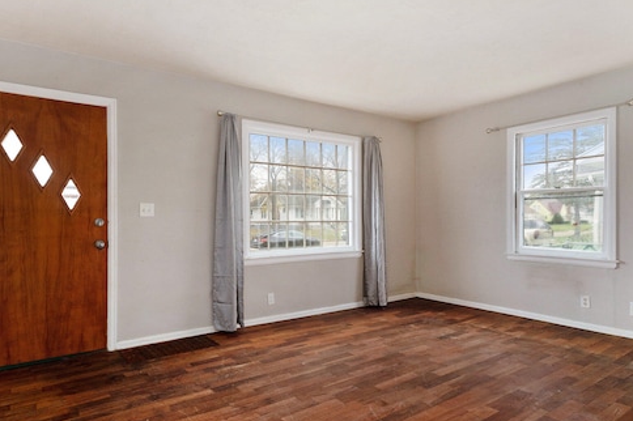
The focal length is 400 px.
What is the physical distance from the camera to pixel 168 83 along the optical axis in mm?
3641

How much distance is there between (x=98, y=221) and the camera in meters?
3.23

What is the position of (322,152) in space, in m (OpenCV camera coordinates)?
(0.06, -0.69, 4.83)

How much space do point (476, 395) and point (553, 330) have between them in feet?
6.59

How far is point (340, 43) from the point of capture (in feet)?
10.4

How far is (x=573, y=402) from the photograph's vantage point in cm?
248

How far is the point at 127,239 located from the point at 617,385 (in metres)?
3.78

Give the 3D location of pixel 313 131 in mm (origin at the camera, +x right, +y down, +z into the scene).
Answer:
(-50, -900, 4641)

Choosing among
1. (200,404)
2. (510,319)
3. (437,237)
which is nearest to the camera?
(200,404)

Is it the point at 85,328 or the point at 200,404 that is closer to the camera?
the point at 200,404

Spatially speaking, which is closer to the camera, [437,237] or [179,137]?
[179,137]

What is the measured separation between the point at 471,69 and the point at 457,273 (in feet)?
8.37

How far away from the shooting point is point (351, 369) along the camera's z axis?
9.67ft

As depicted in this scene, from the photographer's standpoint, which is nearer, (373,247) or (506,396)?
(506,396)

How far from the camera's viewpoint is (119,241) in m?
3.33

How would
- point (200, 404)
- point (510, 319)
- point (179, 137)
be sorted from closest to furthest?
point (200, 404) → point (179, 137) → point (510, 319)

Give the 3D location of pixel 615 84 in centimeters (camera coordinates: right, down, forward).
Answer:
(275, -116, 397)

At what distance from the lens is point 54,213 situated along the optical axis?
3.04 metres

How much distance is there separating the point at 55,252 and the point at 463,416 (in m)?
3.09

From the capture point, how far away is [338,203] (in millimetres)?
5004

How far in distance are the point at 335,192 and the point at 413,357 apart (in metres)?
2.30

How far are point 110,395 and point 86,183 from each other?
170 centimetres

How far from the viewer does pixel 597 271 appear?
160 inches
